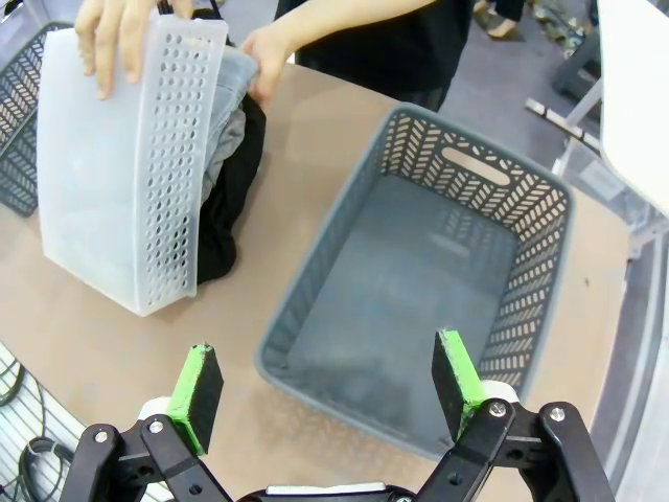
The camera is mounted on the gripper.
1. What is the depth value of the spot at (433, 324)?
The spot at (433, 324) has a depth from the camera of 420 millimeters.
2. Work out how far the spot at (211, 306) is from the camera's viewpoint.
The depth of the spot at (211, 306) is 423 millimeters.
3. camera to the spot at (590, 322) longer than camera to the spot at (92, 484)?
Yep.
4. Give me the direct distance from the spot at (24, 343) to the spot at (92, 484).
The Euclidean distance from the spot at (24, 343) to the spot at (92, 484) measures 503 millimeters.
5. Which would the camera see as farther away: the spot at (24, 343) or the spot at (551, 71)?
Between the spot at (24, 343) and the spot at (551, 71), the greater distance from the camera belongs to the spot at (551, 71).
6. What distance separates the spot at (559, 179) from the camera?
The camera sees the spot at (559, 179) at a depth of 348 millimeters.
